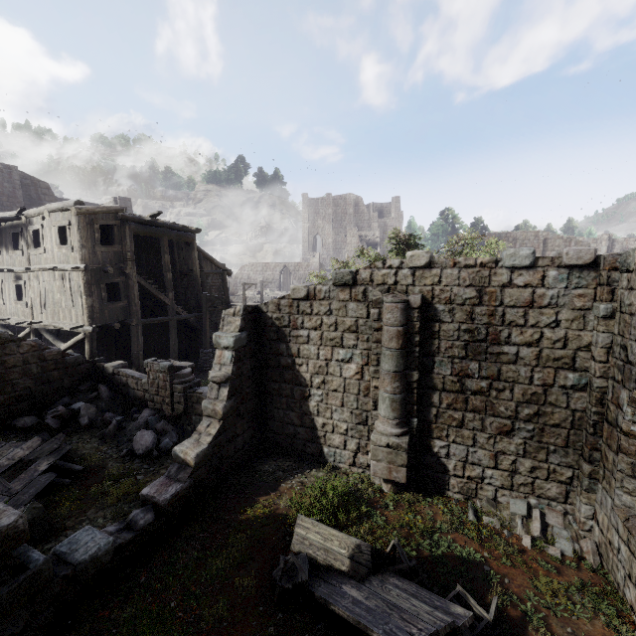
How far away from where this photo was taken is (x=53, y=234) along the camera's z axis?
1545 centimetres

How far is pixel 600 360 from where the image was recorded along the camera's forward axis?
690cm

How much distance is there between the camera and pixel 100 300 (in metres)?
15.5

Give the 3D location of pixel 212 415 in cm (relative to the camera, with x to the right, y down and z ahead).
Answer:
(-314, 290, 942)

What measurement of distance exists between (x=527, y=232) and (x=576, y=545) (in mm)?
42393

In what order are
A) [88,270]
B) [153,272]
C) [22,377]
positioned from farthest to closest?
1. [153,272]
2. [88,270]
3. [22,377]

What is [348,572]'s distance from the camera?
20.7 ft

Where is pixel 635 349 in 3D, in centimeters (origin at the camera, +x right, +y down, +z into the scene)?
(593, 58, 594)

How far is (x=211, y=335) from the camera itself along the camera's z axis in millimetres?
22125

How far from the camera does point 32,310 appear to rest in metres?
16.7

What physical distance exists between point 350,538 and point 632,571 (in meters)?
5.06

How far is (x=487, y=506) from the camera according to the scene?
834 cm

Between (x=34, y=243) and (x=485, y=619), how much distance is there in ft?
73.0

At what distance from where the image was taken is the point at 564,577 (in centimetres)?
647

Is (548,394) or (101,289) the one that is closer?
(548,394)

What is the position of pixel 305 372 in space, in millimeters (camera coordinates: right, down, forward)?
(-404, 1760, 10336)

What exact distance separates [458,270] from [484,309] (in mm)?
1169

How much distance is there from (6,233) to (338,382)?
2025 centimetres

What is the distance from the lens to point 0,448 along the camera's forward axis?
9.59m

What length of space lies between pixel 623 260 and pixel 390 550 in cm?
760

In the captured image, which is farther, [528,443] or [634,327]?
[528,443]

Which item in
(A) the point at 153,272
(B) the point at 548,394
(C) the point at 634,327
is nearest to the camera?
(C) the point at 634,327

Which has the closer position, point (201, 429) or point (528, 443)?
point (528, 443)
